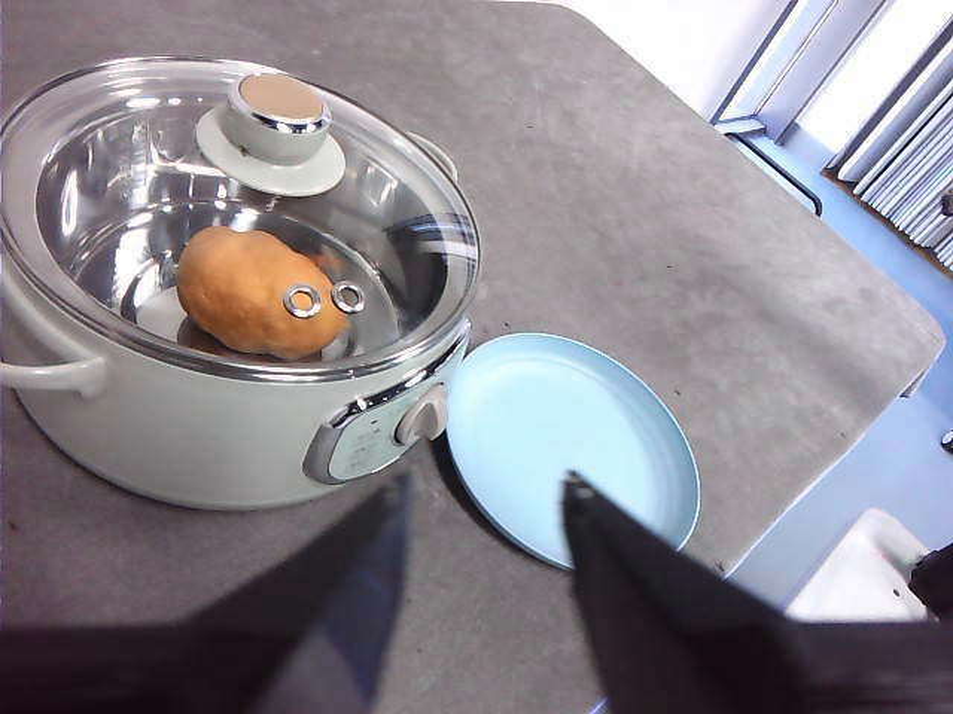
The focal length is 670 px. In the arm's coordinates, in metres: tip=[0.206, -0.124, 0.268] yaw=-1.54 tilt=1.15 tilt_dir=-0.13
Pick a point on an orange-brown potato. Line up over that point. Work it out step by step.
Orange-brown potato: at (256, 292)
Spot straight below the gripper: below the image
Error right in the image ≈ -0.074 m
Error up in the image ≈ 0.195 m
Image right, in the arm's axes = (cos(yaw), sin(yaw)) = (cos(-1.54), sin(-1.54)) = (0.031, -1.000)
Image up, in the arm's axes = (-sin(yaw), cos(yaw)) = (1.000, 0.031)
Move = error right · image right + error up · image up = -0.074 · (0.031, -1.000) + 0.195 · (1.000, 0.031) = (0.193, 0.080) m
New position = tip + move = (0.206, -0.124) + (0.193, 0.080) = (0.399, -0.044) m
Length of the move = √(0.193² + 0.080²) = 0.209 m
Already lined up (within 0.02 m)? 0.209 ≥ 0.02, so no
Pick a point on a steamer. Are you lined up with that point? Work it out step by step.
Steamer: at (192, 424)
Spot straight below the gripper: below the image
Error right in the image ≈ -0.082 m
Error up in the image ≈ 0.117 m
Image right, in the arm's axes = (cos(yaw), sin(yaw)) = (cos(-1.54), sin(-1.54)) = (0.031, -1.000)
Image up, in the arm's axes = (-sin(yaw), cos(yaw)) = (1.000, 0.031)
Move = error right · image right + error up · image up = -0.082 · (0.031, -1.000) + 0.117 · (1.000, 0.031) = (0.114, 0.086) m
New position = tip + move = (0.206, -0.124) + (0.114, 0.086) = (0.320, -0.038) m
Length of the move = √(0.114² + 0.086²) = 0.143 m
Lined up (within 0.02 m)? 0.143 ≥ 0.02, so no
